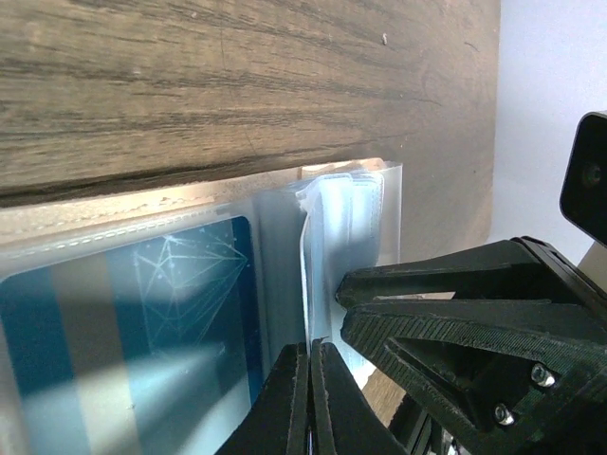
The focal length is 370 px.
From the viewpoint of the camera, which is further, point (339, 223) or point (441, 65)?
point (441, 65)

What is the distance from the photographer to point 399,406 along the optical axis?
25.0cm

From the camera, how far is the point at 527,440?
123 millimetres

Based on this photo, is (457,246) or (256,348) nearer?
(256,348)

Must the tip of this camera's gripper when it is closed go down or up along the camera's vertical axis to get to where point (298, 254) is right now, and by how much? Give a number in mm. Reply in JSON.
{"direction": "up", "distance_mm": 28}

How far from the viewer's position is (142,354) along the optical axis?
0.077 m

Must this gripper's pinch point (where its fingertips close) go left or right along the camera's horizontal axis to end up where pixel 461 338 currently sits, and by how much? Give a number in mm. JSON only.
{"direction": "right", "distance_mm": 48}

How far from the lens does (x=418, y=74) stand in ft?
0.758

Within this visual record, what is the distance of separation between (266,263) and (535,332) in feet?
0.271

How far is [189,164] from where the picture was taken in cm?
9.0

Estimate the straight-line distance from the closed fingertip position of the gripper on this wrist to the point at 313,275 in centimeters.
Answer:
3.3

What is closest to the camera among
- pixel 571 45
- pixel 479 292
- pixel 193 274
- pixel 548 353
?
pixel 193 274

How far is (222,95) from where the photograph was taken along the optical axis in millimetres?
97

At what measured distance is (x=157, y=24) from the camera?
80 millimetres

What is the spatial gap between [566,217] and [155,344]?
0.152m

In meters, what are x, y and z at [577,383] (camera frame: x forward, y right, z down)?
(0.111, 0.081, 0.046)

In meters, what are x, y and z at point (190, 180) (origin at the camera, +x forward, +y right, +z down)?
(0.090, -0.029, -0.012)

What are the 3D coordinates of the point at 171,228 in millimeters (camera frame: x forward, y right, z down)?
(81, -30, 0)

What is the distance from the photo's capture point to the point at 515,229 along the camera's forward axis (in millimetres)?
607

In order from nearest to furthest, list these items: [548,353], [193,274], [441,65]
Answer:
[193,274]
[548,353]
[441,65]

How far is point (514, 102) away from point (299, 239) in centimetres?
58.2

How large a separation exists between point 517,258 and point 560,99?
0.514 m

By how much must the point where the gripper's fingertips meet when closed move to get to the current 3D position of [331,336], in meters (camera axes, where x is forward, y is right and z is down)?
(0.044, 0.008, 0.005)

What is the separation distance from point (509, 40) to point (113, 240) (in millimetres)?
636

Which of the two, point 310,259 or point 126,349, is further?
point 310,259

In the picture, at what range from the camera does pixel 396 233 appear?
172 millimetres
